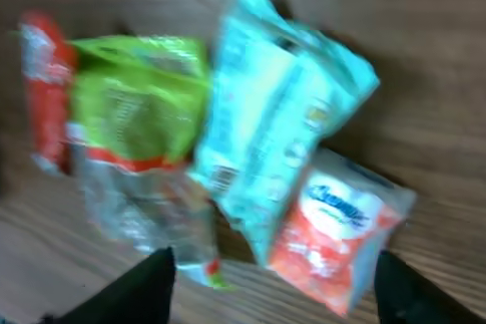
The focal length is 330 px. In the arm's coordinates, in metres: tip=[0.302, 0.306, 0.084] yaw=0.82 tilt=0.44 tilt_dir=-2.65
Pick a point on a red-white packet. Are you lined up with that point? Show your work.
Red-white packet: pixel (343, 228)
Spot straight below the gripper: (328, 189)
Error right in the picture ≈ 0.008 m
Error up in the picture ≈ -0.016 m
Picture right, in the arm's axes = (cos(yaw), sin(yaw)) = (cos(0.82), sin(0.82)) = (0.682, 0.731)
Picture up, in the arm's axes = (-sin(yaw), cos(yaw)) = (-0.731, 0.682)
Move = error right × picture right + error up × picture up = 0.008 × (0.682, 0.731) + (-0.016) × (-0.731, 0.682) = (0.017, -0.005) m
Goal = tip + move = (0.302, 0.306) + (0.017, -0.005) = (0.319, 0.301) m
Length of the move = √(0.017² + (-0.005)²) = 0.018 m
Lined up (within 0.02 m)? 0.018 < 0.02, so yes
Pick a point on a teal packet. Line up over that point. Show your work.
Teal packet: pixel (278, 116)
Spot straight below the gripper: (328, 189)
Error right in the picture ≈ -0.022 m
Error up in the picture ≈ 0.033 m
Picture right, in the arm's axes = (cos(yaw), sin(yaw)) = (cos(0.82), sin(0.82)) = (0.682, 0.731)
Picture up, in the arm's axes = (-sin(yaw), cos(yaw)) = (-0.731, 0.682)
Move = error right × picture right + error up × picture up = -0.022 × (0.682, 0.731) + 0.033 × (-0.731, 0.682) = (-0.039, 0.006) m
Goal = tip + move = (0.302, 0.306) + (-0.039, 0.006) = (0.263, 0.312) m
Length of the move = √((-0.039)² + 0.006²) = 0.039 m
Lined up to begin with (within 0.02 m)? 0.039 ≥ 0.02, so no
